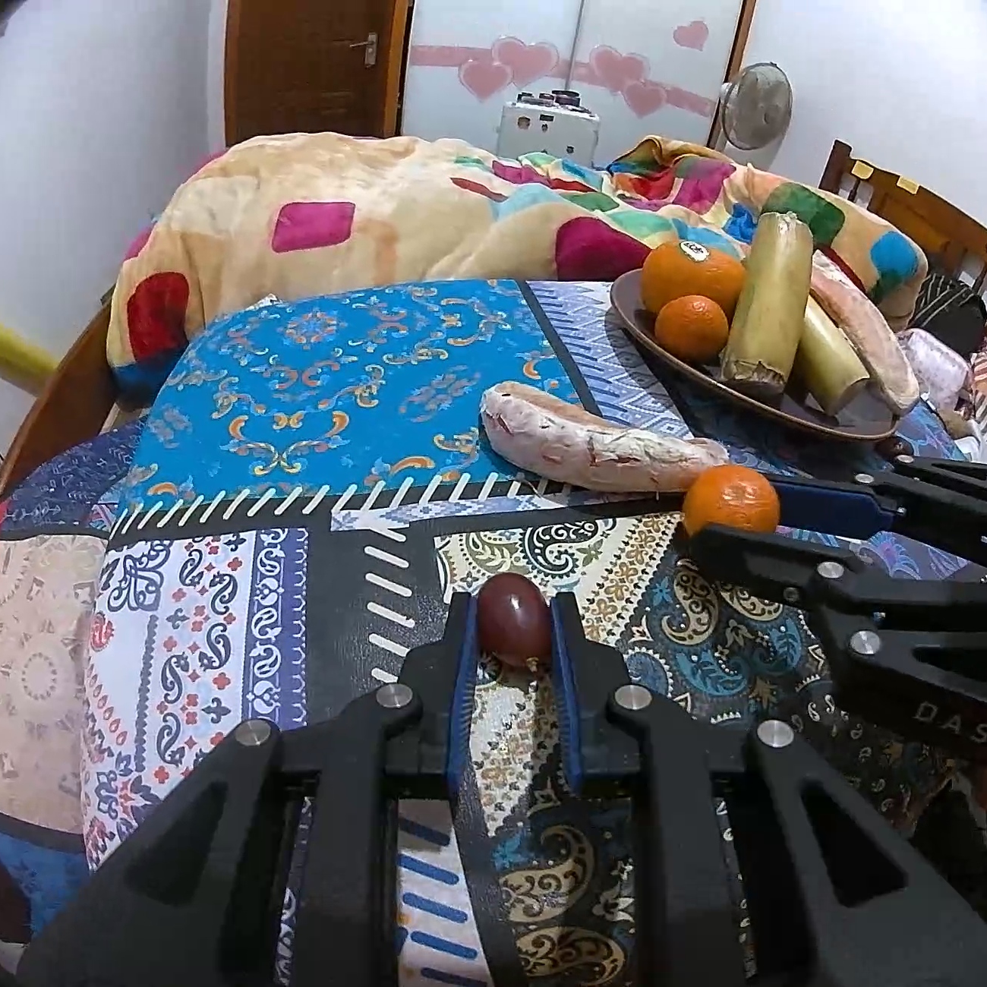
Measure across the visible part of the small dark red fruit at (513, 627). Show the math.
Real span ≈ 2.7 cm
Opposite edges: (513, 573), (513, 673)
Apparent span = 673 − 573 = 100 px
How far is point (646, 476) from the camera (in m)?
0.154
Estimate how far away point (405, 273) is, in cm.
41.8
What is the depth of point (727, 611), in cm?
13.8
